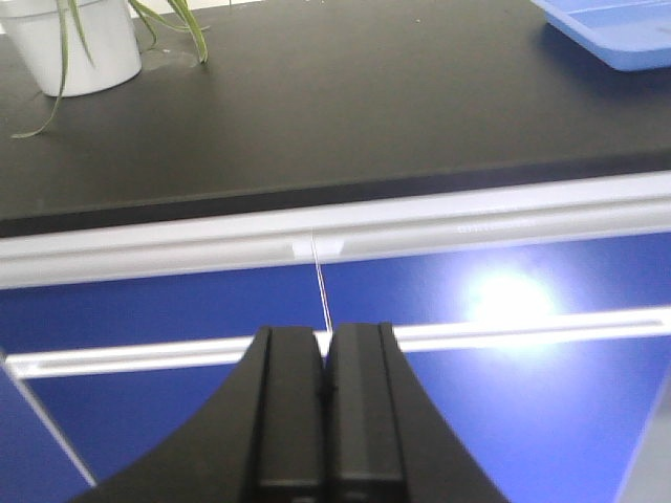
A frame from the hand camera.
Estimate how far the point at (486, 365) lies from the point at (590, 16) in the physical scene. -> 47 centimeters
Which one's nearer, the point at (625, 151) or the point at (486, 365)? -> the point at (625, 151)
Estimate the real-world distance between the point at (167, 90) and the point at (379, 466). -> 64 centimeters
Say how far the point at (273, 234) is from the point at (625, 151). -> 30 centimeters
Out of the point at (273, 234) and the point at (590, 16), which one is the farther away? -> the point at (590, 16)
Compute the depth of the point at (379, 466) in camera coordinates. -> 7 centimeters
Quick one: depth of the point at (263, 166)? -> 47 centimeters
